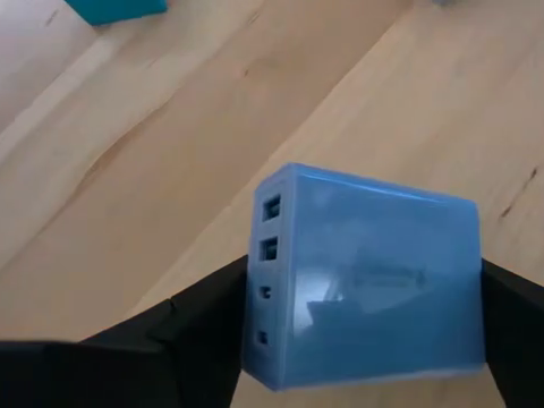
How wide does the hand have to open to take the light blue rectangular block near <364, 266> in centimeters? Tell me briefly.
About 5.8 centimetres, judging by the image.

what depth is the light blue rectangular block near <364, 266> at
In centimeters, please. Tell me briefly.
That's 8.2 centimetres.

